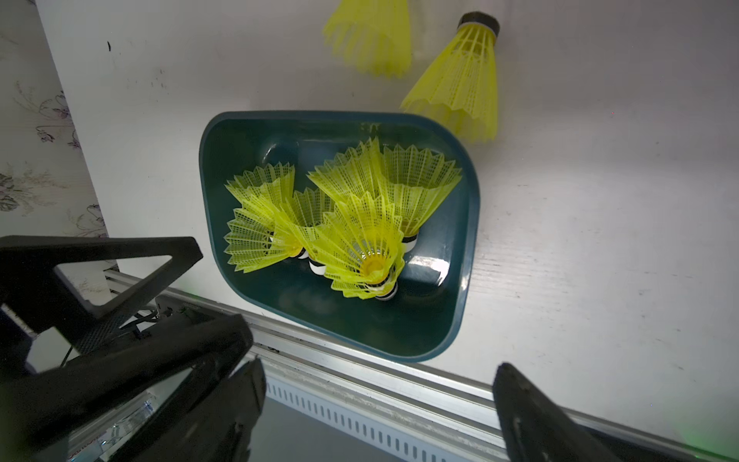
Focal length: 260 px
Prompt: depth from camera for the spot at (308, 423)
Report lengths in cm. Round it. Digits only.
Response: 38

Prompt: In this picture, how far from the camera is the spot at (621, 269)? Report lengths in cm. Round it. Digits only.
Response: 18

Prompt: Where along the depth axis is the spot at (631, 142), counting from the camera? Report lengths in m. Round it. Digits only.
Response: 0.16

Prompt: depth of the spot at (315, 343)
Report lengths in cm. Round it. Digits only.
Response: 33

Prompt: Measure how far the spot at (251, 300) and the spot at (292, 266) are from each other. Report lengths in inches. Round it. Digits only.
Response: 2

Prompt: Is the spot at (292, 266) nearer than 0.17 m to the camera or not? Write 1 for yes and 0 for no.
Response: 0

